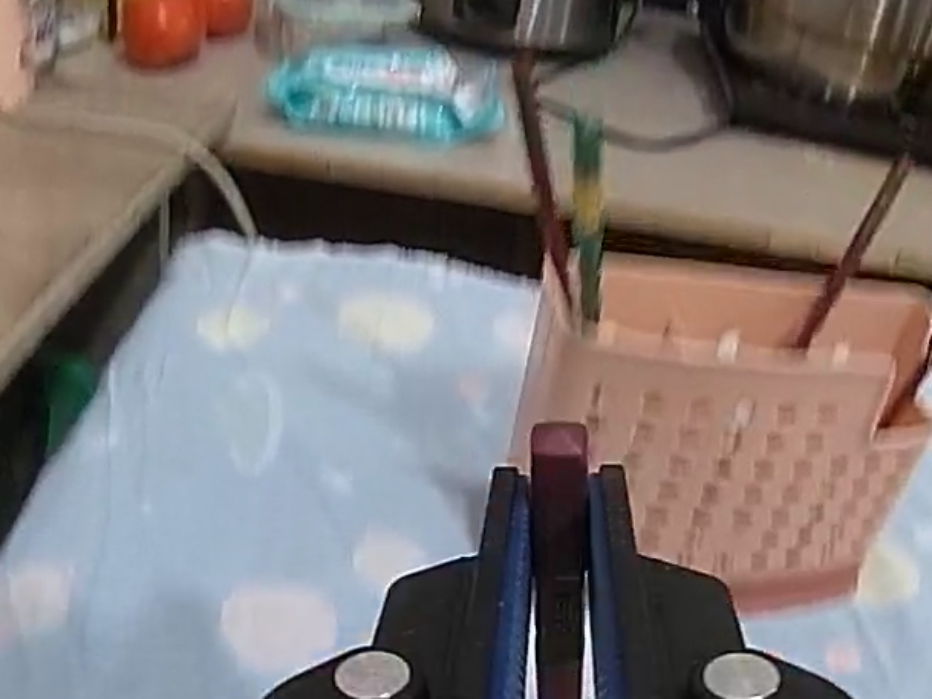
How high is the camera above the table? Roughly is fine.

The camera is at 13 inches.

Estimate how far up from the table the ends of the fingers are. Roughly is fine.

The drop is 9 inches.

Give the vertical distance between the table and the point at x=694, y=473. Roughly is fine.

Its height is 3 inches.

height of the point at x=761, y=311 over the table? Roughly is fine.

It's 5 inches up.

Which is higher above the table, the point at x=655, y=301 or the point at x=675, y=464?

The point at x=655, y=301 is higher.

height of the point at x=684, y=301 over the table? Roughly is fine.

It's 5 inches up.

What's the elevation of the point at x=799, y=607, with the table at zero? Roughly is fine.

Its height is 0 inches.

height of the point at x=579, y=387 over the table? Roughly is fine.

Its height is 5 inches.

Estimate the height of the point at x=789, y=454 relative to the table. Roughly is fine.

Its height is 4 inches.

